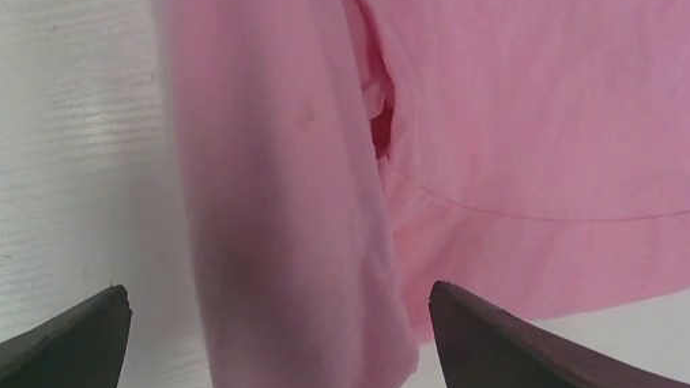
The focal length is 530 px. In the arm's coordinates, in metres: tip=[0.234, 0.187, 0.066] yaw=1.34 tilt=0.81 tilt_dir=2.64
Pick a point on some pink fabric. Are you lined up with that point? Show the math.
Pink fabric: at (534, 40)
Spot straight below the gripper: (237, 266)
Offset right in the image ~ 0.125 m
Offset up in the image ~ 0.091 m
Image right, in the arm's axes = (cos(yaw), sin(yaw)) = (cos(1.34), sin(1.34)) = (0.229, 0.973)
Image up, in the arm's axes = (-sin(yaw), cos(yaw)) = (-0.973, 0.229)
Move = offset right * image right + offset up * image up = 0.125 * (0.229, 0.973) + 0.091 * (-0.973, 0.229) = (-0.060, 0.142) m
Goal = tip + move = (0.234, 0.187) + (-0.060, 0.142) = (0.174, 0.329) m
Distance to move = sqrt((-0.060)**2 + 0.142**2) = 0.154 m
Lined up (within 0.02 m)? 0.154 >= 0.02, so no
